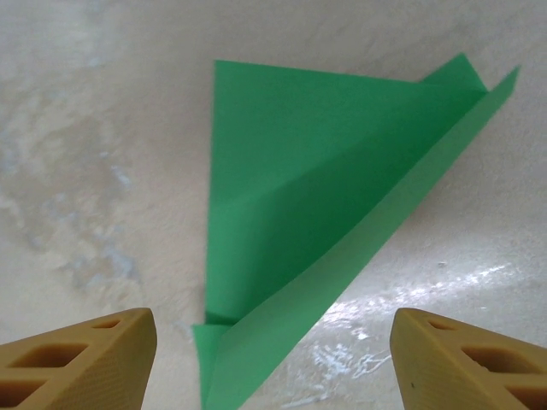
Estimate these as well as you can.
From where this photo was taken, how far away is the paper at (x=315, y=213)? Answer in m. Round it.
Answer: The paper at (x=315, y=213) sits about 0.12 meters away.
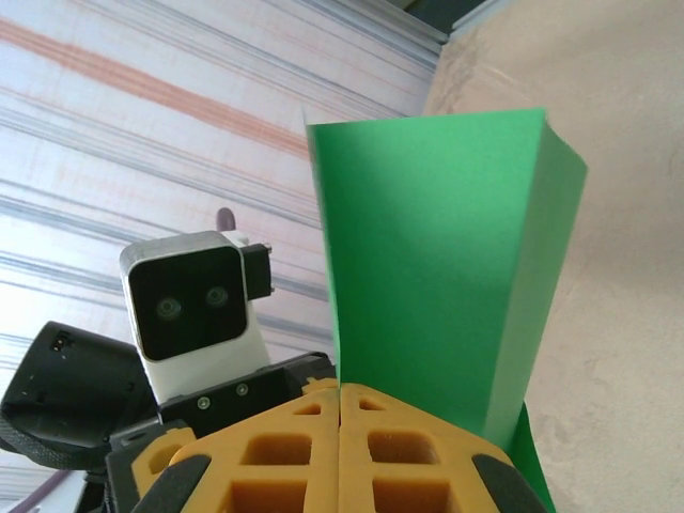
From where this photo was taken, how far away is point (x=657, y=401)? Answer in m. Round it.
Answer: Point (x=657, y=401) sits about 0.26 meters away.
